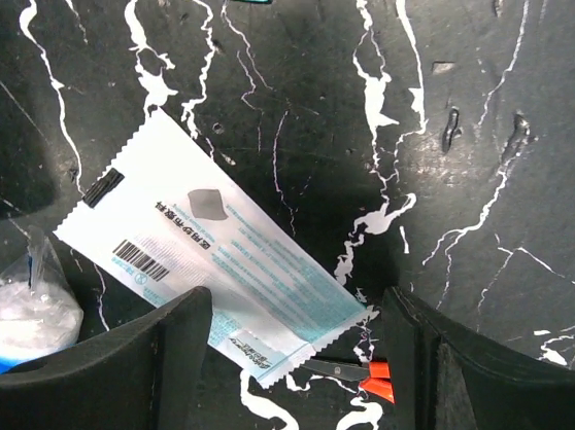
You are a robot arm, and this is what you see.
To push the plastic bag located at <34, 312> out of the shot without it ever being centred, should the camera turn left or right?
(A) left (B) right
(B) right

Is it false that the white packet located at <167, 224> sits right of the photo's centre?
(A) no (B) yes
(B) yes

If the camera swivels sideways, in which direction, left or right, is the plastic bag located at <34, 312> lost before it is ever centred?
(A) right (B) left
(A) right

